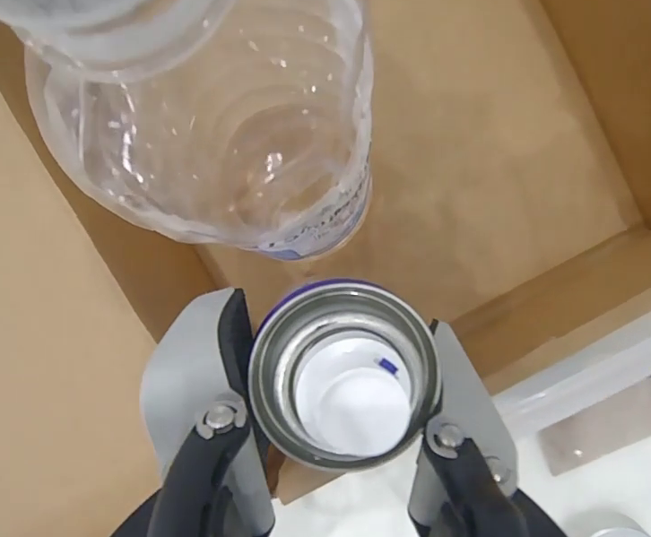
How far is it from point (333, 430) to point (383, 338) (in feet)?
0.083

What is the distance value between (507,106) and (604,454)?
185 millimetres

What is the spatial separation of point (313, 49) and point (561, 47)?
184 millimetres

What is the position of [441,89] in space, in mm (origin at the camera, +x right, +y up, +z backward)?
(55, 84, -211)

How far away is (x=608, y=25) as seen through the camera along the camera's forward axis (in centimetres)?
17.6

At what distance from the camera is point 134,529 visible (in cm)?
7.6

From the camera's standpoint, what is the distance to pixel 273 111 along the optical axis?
79 mm

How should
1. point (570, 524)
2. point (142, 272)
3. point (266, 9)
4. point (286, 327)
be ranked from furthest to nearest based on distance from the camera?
point (570, 524), point (142, 272), point (286, 327), point (266, 9)

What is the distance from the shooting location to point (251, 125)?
3.13 inches

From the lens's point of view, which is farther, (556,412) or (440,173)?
(440,173)

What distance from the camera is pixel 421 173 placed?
8.35 inches

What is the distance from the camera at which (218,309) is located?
11.8 cm

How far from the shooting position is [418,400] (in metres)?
0.099

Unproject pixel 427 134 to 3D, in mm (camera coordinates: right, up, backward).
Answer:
(48, 63, -212)

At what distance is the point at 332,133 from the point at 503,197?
0.484ft

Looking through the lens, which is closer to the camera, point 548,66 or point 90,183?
point 90,183

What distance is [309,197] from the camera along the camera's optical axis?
97 millimetres
